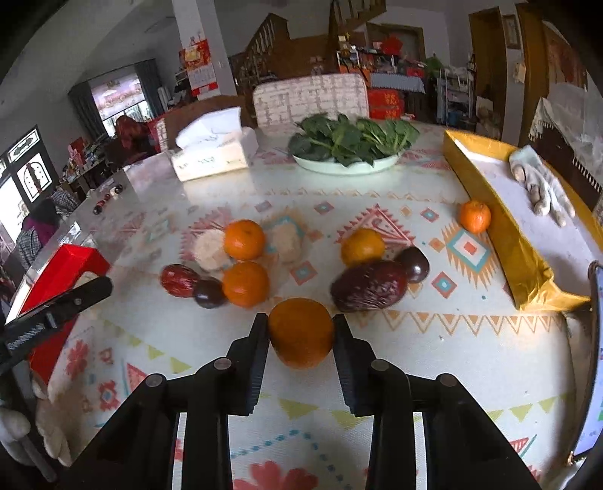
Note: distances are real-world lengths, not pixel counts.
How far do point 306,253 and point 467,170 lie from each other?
224 millimetres

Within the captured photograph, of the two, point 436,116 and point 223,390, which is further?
point 436,116

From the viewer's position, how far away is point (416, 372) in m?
0.115

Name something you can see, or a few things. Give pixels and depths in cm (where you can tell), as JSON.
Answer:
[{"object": "red date", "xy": [179, 281], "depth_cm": 17.2}, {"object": "white glove", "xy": [543, 189]}, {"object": "dark plum", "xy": [209, 292], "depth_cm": 15.7}, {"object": "tissue box", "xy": [211, 151], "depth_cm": 32.8}, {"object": "gold box", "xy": [501, 226]}, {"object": "big wrinkled date", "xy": [371, 287], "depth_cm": 13.2}]

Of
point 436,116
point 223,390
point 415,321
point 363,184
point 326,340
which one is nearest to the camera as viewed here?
point 223,390

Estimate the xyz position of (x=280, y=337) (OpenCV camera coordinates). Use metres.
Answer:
(-0.008, 0.035, 0.102)

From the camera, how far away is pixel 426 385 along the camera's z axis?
6.6 centimetres

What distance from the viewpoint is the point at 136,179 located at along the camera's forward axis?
0.509 metres

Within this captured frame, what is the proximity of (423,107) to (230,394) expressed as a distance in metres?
3.900

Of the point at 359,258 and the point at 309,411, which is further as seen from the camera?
the point at 359,258

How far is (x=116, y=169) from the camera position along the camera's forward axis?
2.461 meters

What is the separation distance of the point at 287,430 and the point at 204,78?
2864 mm

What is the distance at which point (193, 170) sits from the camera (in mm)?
355

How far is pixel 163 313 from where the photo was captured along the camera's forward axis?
0.178 metres

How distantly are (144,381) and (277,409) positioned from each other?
0.082 meters

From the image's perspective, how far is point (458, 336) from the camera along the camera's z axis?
12.2 cm

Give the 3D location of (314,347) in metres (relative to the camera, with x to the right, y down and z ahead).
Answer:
(0.008, 0.040, 0.100)

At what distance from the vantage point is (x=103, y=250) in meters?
0.284
